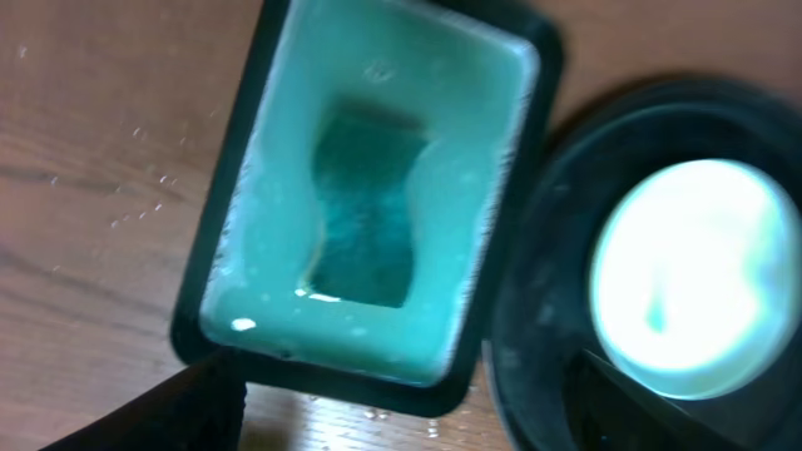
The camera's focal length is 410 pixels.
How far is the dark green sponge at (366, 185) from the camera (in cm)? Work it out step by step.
Real span: about 12.7 cm
Opposite edges: (355, 301), (374, 112)
Apparent span = sqrt((374 - 355)^2 + (301 - 112)^2) = 190 px
Distance = focal length * real span / apparent span = 410 * 12.7 / 190 = 27.4 cm
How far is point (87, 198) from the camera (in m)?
0.250
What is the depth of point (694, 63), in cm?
31.8
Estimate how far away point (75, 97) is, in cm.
24.5
